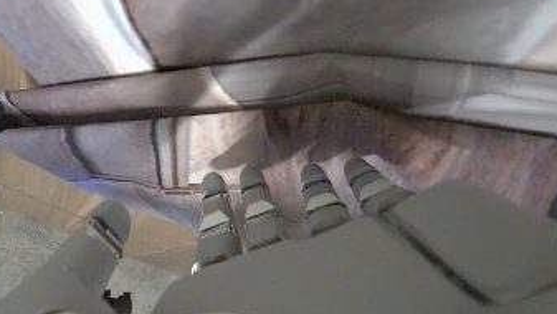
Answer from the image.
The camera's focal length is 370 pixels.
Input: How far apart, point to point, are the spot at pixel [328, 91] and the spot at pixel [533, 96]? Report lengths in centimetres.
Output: 7.7
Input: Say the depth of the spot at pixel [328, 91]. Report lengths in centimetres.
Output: 17.1
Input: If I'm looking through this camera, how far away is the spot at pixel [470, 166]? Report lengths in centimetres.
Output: 17.5
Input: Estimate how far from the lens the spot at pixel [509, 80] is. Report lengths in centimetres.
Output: 16.3
